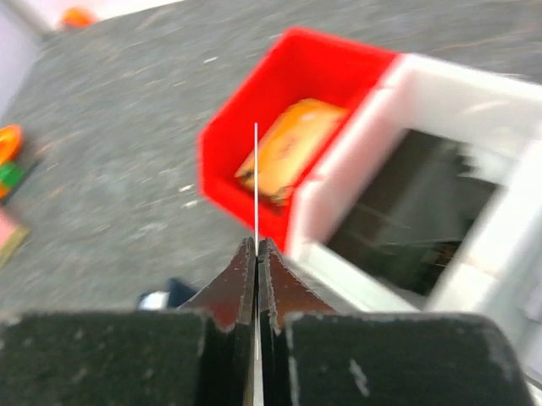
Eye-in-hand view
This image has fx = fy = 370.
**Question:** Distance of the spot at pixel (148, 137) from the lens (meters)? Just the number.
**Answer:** 0.483

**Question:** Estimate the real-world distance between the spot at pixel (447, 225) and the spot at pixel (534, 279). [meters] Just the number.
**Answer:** 0.062

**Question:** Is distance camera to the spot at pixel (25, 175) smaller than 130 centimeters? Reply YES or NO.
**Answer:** YES

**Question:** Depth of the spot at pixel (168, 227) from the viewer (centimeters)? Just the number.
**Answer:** 40.2

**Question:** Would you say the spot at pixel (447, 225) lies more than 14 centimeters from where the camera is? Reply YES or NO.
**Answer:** YES

